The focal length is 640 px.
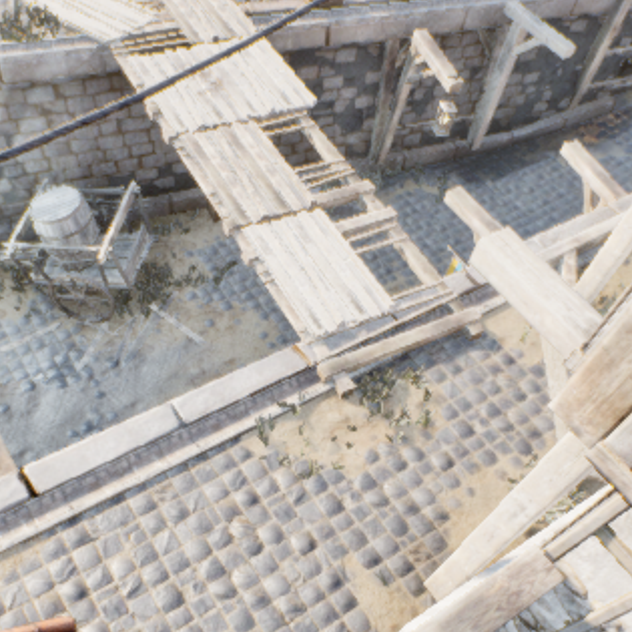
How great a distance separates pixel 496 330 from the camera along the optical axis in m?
8.98

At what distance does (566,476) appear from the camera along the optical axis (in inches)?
166

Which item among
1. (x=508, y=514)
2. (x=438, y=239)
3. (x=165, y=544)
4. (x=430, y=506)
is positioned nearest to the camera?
(x=508, y=514)

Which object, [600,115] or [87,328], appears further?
[600,115]

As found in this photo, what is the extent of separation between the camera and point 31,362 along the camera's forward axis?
37.3 ft

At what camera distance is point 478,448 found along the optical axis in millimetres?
7658

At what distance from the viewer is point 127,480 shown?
664 cm

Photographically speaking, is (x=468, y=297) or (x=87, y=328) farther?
(x=87, y=328)

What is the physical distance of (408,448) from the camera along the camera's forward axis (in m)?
7.51

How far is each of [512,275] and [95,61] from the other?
10.1 metres

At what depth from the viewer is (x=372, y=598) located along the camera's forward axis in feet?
20.4

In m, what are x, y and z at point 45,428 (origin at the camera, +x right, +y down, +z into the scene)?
(-4.59, 1.93, 10.53)

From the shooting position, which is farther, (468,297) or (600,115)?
(600,115)

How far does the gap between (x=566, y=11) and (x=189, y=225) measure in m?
9.51

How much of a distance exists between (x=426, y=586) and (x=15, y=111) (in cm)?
1059

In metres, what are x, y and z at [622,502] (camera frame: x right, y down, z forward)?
(1.52, 0.94, 3.11)

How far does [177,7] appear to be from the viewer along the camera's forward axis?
1260 centimetres

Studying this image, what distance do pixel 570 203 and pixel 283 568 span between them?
13.1 m

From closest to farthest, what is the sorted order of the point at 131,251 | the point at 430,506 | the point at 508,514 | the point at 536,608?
1. the point at 536,608
2. the point at 508,514
3. the point at 430,506
4. the point at 131,251

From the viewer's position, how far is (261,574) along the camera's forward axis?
6.22 meters

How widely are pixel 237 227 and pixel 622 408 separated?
7100 millimetres

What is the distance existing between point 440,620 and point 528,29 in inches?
547

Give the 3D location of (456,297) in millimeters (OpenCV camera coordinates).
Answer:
(1900, -165, 9037)
